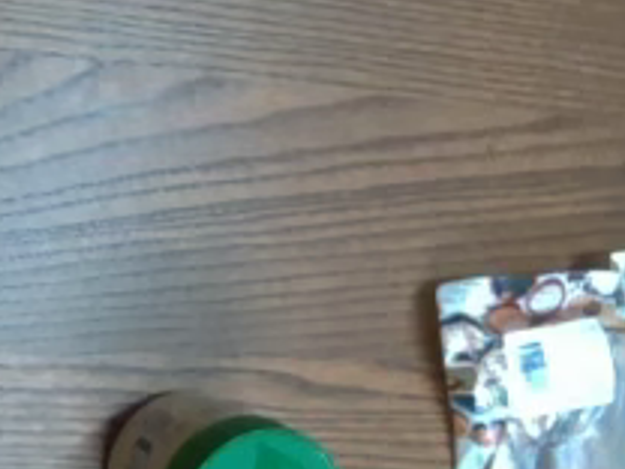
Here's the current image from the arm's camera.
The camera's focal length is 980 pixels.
As seen in the photo, which lies farther from the camera: the point at (587, 440) or the point at (55, 380)? Answer in JSON. -> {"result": "point at (587, 440)"}
The point at (389, 58) — depth? Measure in cm. Answer in JSON. -> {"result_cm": 46.1}
Please determine how far apart the point at (587, 440) and the point at (229, 154) are. Measure in cm. Answer in JSON. -> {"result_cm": 21.4}
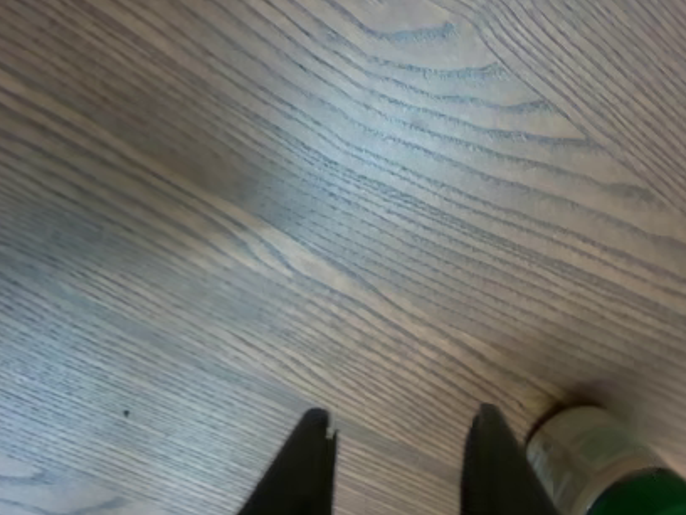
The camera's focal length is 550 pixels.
The point at (432, 78) — depth? Measure in cm. Answer in JSON. -> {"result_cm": 24.7}
Please determine how far apart the point at (505, 15) and the point at (392, 63) are. Measure in cm. Answer in JSON. -> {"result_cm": 5.7}
